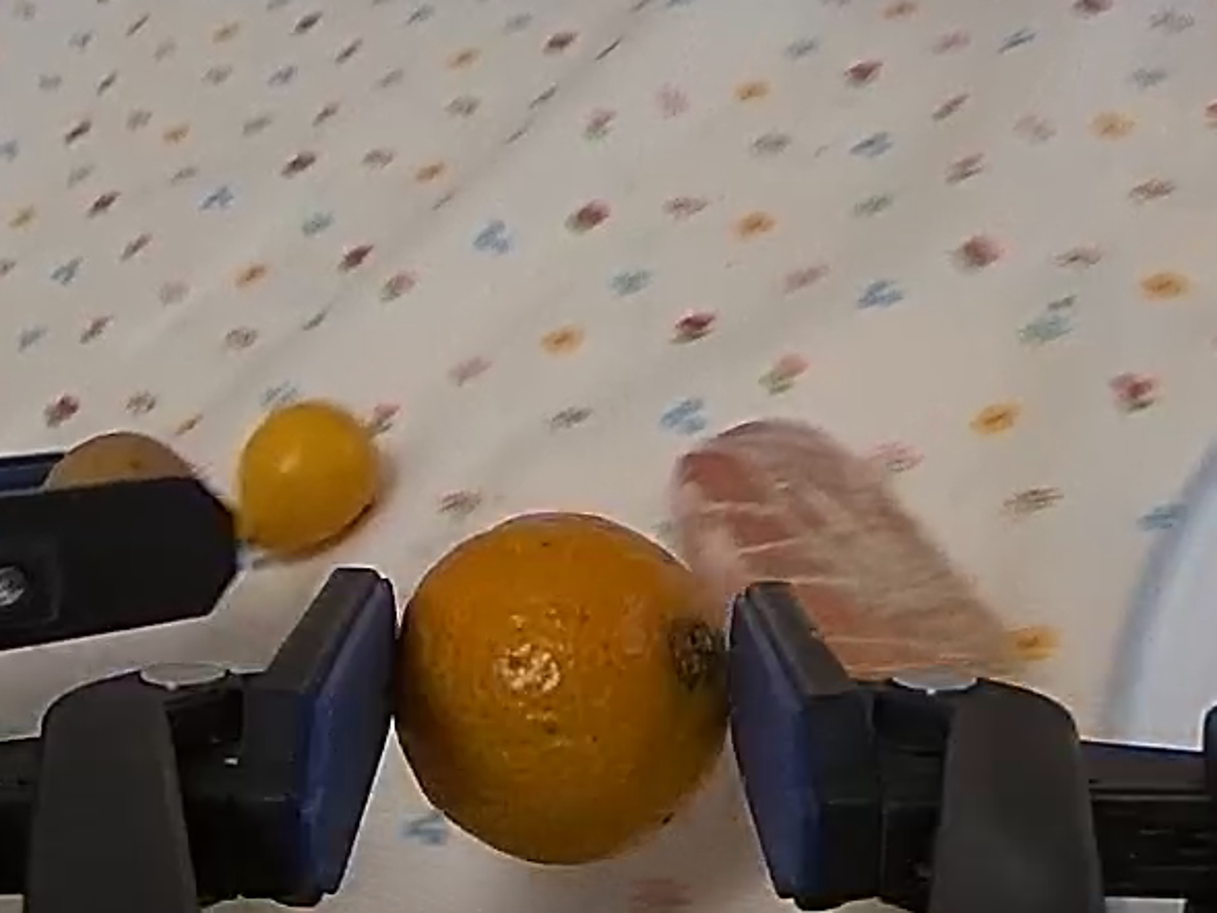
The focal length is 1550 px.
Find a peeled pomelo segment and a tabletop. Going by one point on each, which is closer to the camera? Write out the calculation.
Peeled pomelo segment: pixel (839, 542), depth ≈ 22.1 cm
Tabletop: pixel (736, 36), depth ≈ 36.5 cm
Depths: 22.1 < 36.5
Closer: peeled pomelo segment
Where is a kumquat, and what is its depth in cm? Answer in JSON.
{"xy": [306, 469], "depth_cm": 26.3}
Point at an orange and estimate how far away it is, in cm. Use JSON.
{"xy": [565, 686], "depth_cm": 12.6}
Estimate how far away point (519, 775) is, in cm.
12.5
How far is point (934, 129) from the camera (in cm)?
32.1
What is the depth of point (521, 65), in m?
0.39
